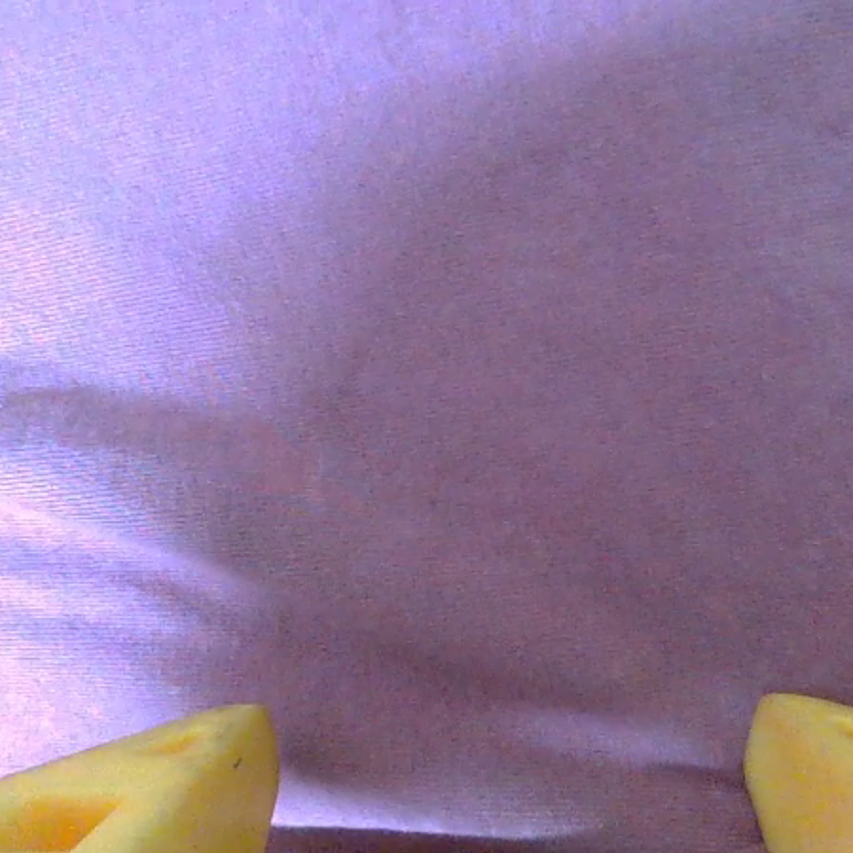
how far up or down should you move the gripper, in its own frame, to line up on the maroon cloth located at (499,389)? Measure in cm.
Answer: Move the gripper 4 cm up.
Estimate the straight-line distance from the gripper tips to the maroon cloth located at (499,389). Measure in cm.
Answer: Looks like 4 cm.
